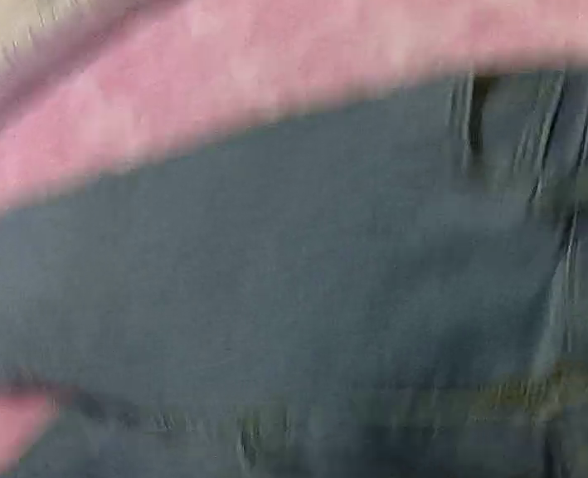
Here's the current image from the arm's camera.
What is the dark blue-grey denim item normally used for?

Wearing as clothing

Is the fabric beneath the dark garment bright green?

No, it's pink

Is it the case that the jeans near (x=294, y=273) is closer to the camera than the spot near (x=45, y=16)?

yep

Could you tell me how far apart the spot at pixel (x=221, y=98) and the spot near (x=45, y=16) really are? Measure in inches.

18.3

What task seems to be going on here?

Probably handling or folding clothing

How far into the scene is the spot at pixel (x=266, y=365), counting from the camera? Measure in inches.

10.3

